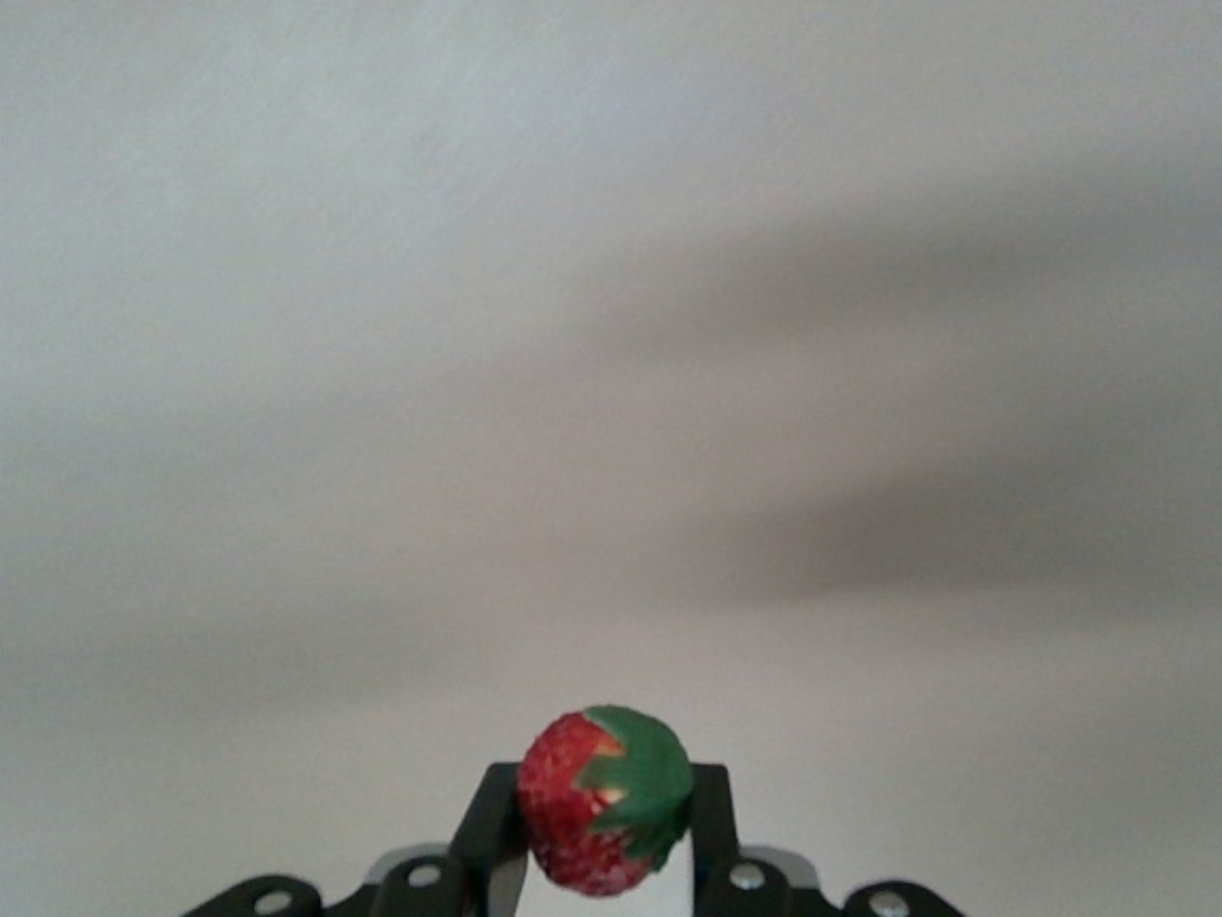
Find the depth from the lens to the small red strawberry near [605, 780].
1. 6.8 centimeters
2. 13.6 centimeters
2. 13.6 centimeters
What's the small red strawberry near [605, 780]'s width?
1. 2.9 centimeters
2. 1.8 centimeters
1. 2.9 centimeters
